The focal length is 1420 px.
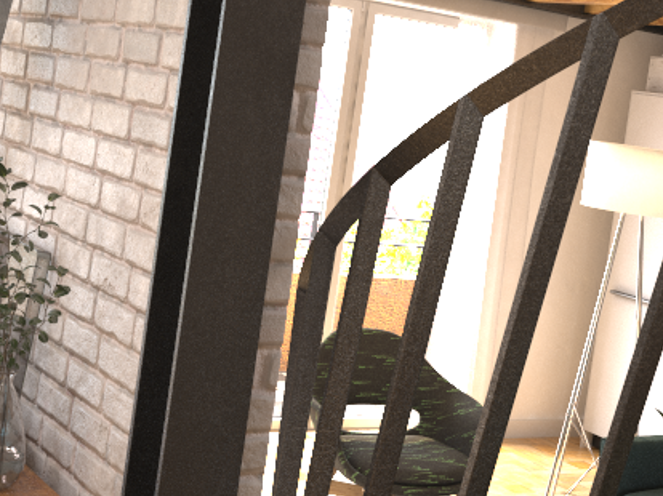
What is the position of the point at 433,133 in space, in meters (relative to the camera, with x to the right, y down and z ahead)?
(0.15, -0.17, 2.10)

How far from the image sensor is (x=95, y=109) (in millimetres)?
2830

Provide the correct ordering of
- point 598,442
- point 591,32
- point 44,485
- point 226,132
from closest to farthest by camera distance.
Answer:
point 591,32
point 226,132
point 44,485
point 598,442

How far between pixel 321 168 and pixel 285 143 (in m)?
5.11

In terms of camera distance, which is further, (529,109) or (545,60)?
(529,109)

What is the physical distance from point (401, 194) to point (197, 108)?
5.34m

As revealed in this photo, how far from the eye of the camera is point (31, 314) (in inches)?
116

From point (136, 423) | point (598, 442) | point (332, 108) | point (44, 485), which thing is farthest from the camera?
point (598, 442)

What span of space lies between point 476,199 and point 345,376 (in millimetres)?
5181

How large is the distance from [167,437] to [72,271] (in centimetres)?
76

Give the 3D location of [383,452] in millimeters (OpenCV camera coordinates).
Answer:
(80, 306, 2166)

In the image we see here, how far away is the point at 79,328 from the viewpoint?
281cm

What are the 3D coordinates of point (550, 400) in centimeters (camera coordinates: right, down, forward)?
(123, 86, 799)

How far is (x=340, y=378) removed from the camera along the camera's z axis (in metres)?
2.32

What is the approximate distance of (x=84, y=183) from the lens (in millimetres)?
2852

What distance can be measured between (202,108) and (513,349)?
2.15 ft

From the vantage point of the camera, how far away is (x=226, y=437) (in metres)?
2.24

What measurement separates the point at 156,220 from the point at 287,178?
305 millimetres

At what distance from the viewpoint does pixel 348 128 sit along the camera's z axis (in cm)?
734

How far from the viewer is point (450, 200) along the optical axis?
2064 millimetres

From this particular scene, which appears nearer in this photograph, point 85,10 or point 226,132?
point 226,132

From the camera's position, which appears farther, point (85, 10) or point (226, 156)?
point (85, 10)

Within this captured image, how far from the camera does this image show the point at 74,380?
9.23ft
